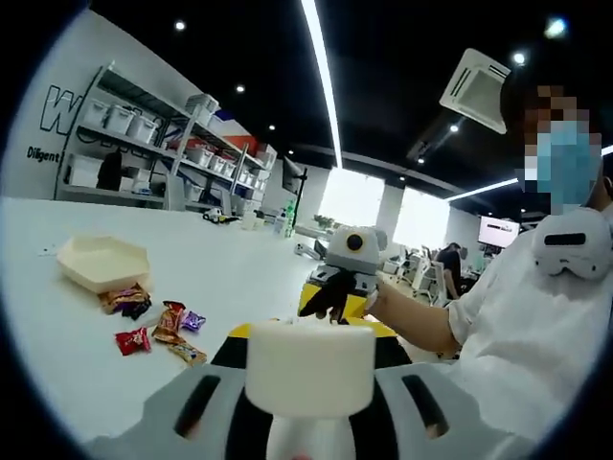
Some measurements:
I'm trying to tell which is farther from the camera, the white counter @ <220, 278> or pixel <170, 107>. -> pixel <170, 107>
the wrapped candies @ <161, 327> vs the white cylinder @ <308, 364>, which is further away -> wrapped candies
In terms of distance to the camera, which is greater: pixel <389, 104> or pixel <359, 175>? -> pixel <359, 175>
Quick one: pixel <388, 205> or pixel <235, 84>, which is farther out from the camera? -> pixel <388, 205>
